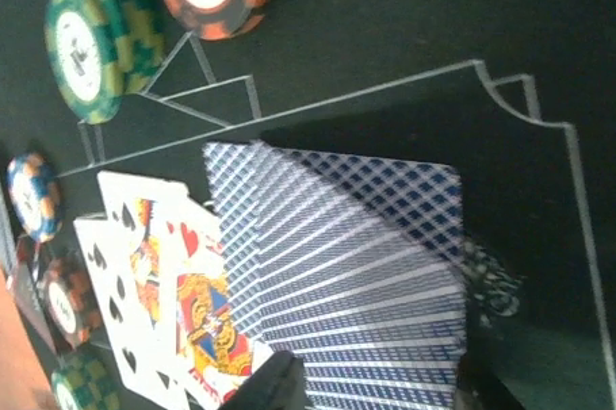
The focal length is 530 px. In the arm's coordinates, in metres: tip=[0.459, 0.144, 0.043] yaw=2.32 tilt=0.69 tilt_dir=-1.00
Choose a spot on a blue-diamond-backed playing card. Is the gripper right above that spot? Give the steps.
Blue-diamond-backed playing card: at (360, 283)
Going straight down, the gripper lands at: (445, 330)
Error right in the image ≈ -0.023 m
Error up in the image ≈ 0.003 m
Image right, in the arm's axes = (cos(yaw), sin(yaw)) = (cos(2.32), sin(2.32)) = (-0.681, 0.732)
Image up, in the arm's axes = (-sin(yaw), cos(yaw)) = (-0.732, -0.681)
Move = error right * image right + error up * image up = -0.023 * (-0.681, 0.732) + 0.003 * (-0.732, -0.681) = (0.013, -0.019) m
New position = tip + move = (0.459, 0.144) + (0.013, -0.019) = (0.472, 0.125) m
Length of the move = sqrt(0.013^2 + (-0.019)^2) = 0.023 m
Lined up (within 0.02 m)? 0.023 >= 0.02, so no
